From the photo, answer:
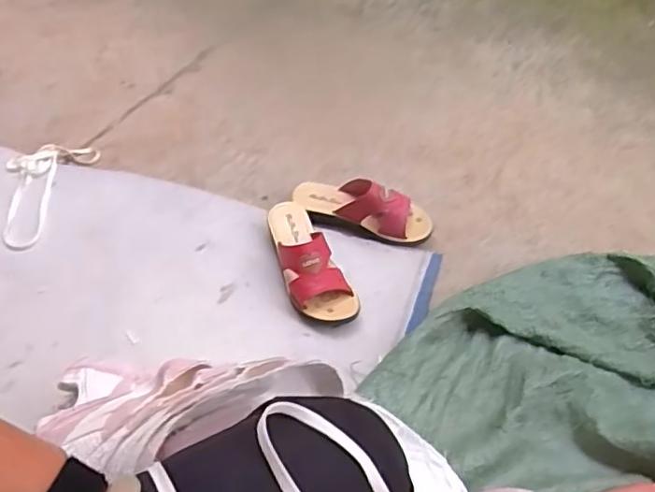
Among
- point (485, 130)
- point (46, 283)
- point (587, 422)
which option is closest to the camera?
point (587, 422)

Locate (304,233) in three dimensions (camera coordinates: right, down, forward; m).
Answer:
(-0.036, -0.020, 0.945)

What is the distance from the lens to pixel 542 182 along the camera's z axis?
1065 mm

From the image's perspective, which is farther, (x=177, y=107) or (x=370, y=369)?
(x=177, y=107)

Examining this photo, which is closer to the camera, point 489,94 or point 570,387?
point 570,387

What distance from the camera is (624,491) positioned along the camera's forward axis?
0.676 m

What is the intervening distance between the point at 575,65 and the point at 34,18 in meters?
1.235

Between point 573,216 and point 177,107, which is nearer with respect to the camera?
point 573,216

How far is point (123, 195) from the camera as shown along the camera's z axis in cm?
103.5

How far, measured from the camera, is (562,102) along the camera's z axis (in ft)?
3.922

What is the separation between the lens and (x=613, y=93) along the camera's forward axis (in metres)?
1.215

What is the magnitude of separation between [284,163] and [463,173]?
12.64 inches

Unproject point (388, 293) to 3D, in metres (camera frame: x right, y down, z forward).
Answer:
(0.091, 0.071, 0.911)

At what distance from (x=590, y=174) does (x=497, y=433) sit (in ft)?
1.786

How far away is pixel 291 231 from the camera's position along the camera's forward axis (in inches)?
37.10

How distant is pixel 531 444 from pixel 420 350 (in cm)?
17.8

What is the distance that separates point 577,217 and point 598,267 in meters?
0.139

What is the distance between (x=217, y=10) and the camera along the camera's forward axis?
1503mm

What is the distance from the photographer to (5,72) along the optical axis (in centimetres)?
123.2

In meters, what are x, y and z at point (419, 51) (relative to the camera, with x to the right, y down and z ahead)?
(0.201, -0.425, 1.333)

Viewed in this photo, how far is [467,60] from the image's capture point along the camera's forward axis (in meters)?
1.309

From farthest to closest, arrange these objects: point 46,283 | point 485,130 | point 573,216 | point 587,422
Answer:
point 485,130
point 573,216
point 46,283
point 587,422

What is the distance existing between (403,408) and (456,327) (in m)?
0.150
